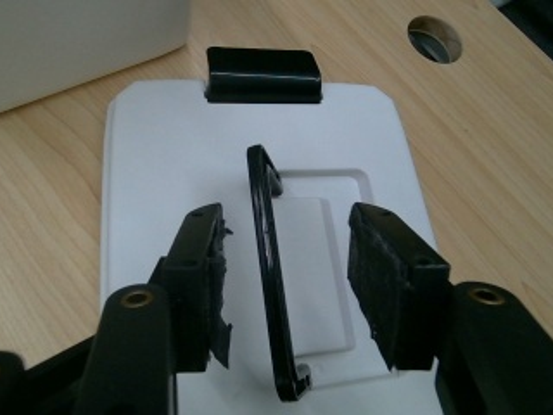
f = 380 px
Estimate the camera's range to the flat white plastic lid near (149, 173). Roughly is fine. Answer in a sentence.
The estimated depth of the flat white plastic lid near (149, 173) from the camera is 19 centimeters.
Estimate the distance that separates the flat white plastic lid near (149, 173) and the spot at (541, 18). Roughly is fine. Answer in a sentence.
A straight line from the flat white plastic lid near (149, 173) to the spot at (541, 18) would be 179 centimeters long.
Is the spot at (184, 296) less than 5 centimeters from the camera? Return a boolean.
false
